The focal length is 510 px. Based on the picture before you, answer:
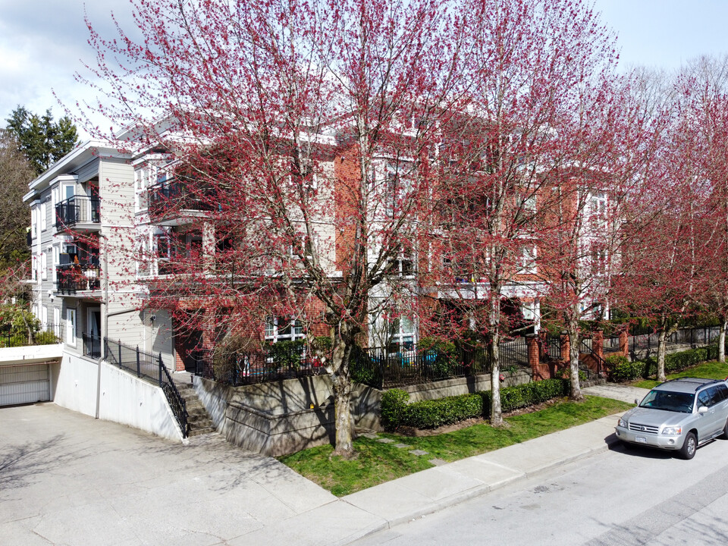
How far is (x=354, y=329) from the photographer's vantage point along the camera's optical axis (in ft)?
38.1

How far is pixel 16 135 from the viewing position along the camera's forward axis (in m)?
49.0

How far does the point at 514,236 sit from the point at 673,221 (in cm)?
1158

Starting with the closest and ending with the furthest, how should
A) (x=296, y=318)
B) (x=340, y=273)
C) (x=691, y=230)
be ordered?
(x=296, y=318) < (x=340, y=273) < (x=691, y=230)

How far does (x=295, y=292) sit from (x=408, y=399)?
5.22m

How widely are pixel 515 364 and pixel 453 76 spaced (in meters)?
11.2

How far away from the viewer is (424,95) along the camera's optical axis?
11633 mm

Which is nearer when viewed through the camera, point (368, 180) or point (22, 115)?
point (368, 180)

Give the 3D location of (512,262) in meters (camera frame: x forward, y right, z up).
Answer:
(14.20, 4.12, 0.28)

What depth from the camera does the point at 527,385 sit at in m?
17.0

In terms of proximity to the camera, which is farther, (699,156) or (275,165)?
(699,156)

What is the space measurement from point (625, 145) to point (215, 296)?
1478 cm

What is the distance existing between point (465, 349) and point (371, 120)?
878 cm

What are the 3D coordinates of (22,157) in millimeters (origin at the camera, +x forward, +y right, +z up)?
(44656, -29836, 10100)

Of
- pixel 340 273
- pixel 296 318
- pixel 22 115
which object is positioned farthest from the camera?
pixel 22 115

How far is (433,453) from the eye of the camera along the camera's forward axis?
12344 mm

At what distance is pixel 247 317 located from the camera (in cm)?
1070

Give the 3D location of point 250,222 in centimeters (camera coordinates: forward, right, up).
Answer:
(1123, -249, 111)

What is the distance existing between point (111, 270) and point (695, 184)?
2503 centimetres

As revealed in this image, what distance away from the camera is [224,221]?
11484 mm

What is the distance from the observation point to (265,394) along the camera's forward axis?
14781 mm

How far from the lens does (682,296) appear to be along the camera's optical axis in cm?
2133

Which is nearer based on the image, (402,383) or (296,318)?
(296,318)
